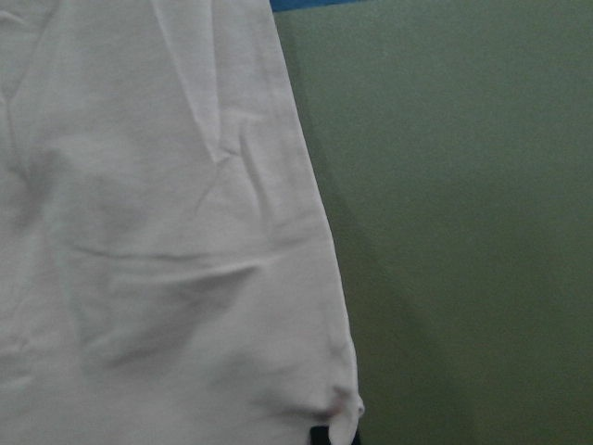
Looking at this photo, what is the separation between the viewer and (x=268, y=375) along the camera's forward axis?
166 mm

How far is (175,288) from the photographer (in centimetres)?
17.0

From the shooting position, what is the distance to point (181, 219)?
17.1 centimetres

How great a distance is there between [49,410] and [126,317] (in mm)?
49

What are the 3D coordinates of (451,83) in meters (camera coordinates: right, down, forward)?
(0.061, -0.054, 0.169)

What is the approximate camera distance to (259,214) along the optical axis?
0.171 m

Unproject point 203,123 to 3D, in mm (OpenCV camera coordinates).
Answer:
(-38, -39, 171)

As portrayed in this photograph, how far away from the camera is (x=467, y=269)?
0.168 m

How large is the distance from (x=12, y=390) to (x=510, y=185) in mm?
215

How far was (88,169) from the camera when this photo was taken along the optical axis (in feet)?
0.564

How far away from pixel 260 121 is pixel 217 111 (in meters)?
0.018

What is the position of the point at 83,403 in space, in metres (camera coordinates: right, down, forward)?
(-0.086, 0.073, 0.171)

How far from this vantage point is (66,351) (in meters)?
0.171

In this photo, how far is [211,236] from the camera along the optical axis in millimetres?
171

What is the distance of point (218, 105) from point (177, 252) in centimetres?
6.1

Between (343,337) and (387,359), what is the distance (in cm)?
2.0

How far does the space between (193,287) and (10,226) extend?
0.078m

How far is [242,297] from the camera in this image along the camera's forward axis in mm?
169
